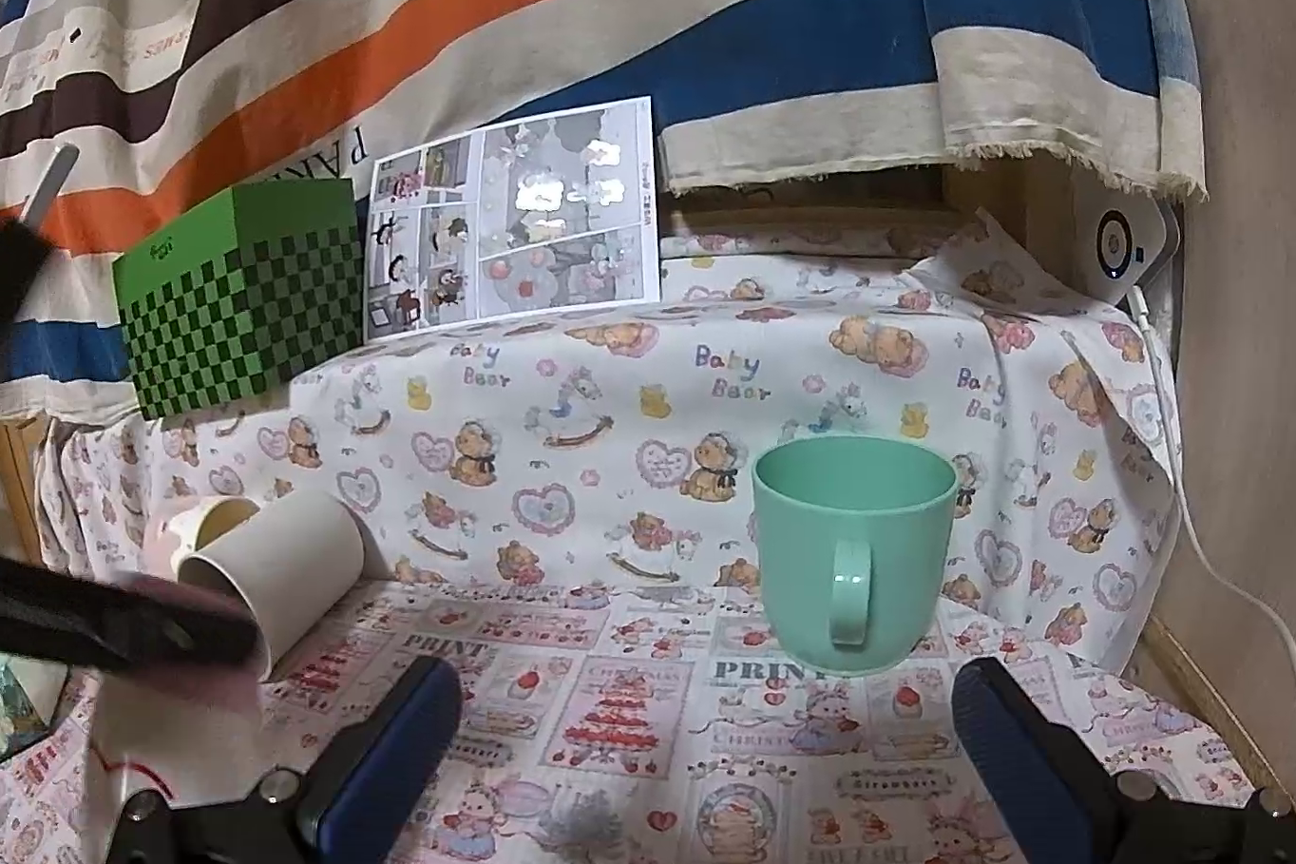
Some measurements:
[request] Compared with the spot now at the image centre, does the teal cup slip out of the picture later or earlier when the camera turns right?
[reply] later
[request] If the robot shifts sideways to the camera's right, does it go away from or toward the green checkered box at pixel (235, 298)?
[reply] away from
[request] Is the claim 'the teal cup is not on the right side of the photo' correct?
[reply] no
